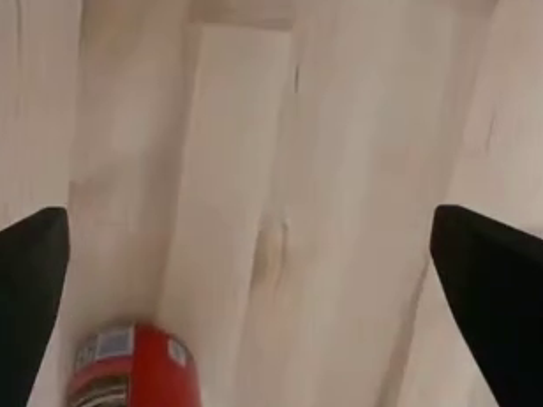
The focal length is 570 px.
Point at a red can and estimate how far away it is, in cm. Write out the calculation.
Location: (134, 383)
Edges: (69, 383), (198, 383)
Size in pixels = 198 − 69 = 129 px
Physical size ≈ 5.8 cm
Distance from the camera = focal length × physical size / size in pixels = 570 × 5.8 / 129 = 25.6 cm
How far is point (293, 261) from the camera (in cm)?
28.4
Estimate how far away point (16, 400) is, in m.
0.084
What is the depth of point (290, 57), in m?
0.254
